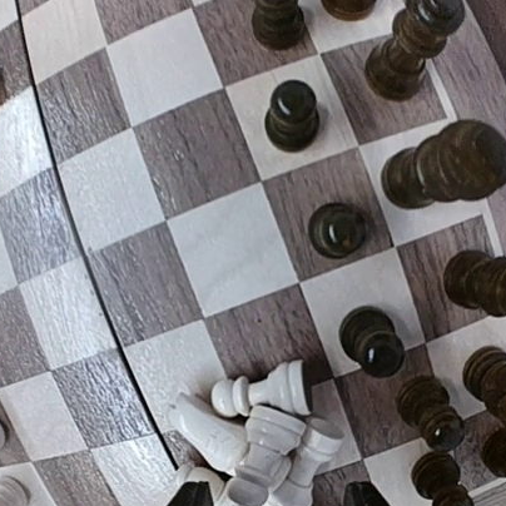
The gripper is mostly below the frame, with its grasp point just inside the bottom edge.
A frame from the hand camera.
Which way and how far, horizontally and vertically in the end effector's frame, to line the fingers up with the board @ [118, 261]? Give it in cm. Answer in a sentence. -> To line the gripper up with the board @ [118, 261] in its own frame, it should move 4.7 cm to the left and 4.2 cm up.
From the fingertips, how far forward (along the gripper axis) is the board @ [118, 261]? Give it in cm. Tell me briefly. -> Around 5.1 cm forward.
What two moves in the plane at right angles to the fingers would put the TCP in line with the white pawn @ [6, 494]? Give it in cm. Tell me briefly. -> Roughly 10.4 cm to the left and 4.2 cm down.
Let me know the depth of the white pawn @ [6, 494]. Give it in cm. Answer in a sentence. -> That's 12.8 cm.
